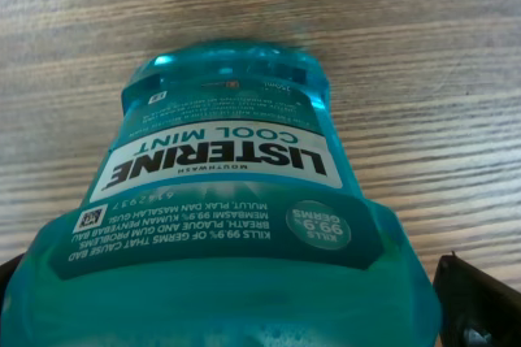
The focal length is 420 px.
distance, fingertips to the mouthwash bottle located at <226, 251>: 3.3 cm
